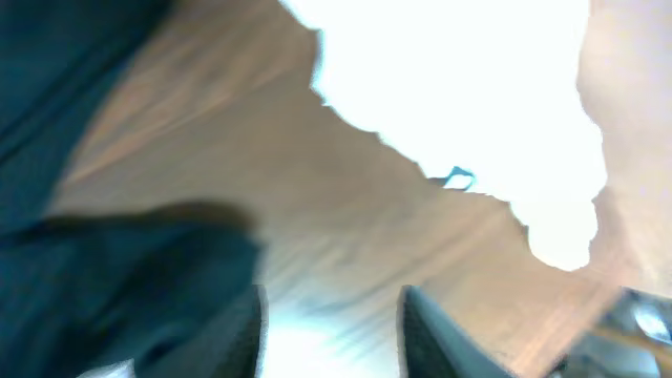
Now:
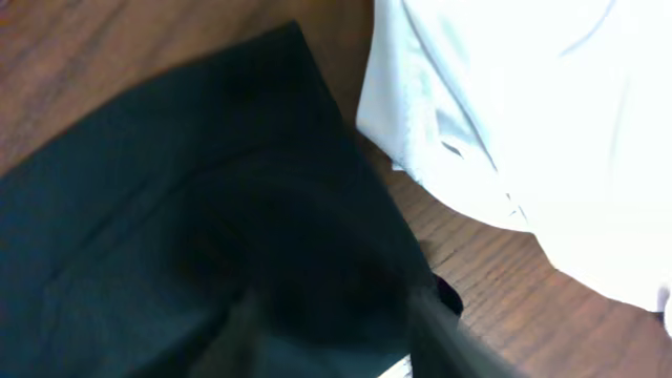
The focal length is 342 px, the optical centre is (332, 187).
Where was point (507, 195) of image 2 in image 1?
[365, 114]
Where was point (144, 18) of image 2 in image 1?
[222, 35]
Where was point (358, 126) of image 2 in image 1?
[312, 86]
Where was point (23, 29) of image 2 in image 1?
[167, 34]
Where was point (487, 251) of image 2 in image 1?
[360, 141]
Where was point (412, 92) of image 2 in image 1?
[332, 75]
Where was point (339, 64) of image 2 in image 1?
[303, 63]
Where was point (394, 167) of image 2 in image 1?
[324, 105]
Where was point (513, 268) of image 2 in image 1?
[370, 148]
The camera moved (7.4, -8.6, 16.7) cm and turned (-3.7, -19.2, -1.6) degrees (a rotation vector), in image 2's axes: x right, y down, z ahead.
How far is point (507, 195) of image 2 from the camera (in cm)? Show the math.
Same point in image 1: (365, 114)
Lens distortion: small
Without the rotation = (365, 114) rotated by (3.7, 19.2, 1.6) degrees = (494, 85)
Shift in y = 85 - 195 = -110 px
Pixels from centre = 85 - 187 = -102 px
Depth = (focal length · move down - pixels from centre · move ahead) / shift = (342 · (-8.6) - (-102) · 16.7) / (-110) = (-2941.2 - (-1703.4)) / (-110) = -1237.8 / (-110) = 11.3 cm
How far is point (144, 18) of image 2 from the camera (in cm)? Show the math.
Same point in image 1: (222, 35)
Lens distortion: small
Without the rotation = (222, 35) rotated by (3.7, 19.2, 1.6) degrees = (343, 14)
Shift in x = 343 - 144 = 199 px
Pixels from centre = 343 - 332 = 11 px
Depth = (focal length · move right - pixels from centre · move ahead) / shift = (342 · 7.4 - 11 · 16.7) / 199 = (2530.8 - 183.7) / 199 = 2347.1 / 199 = 11.8 cm
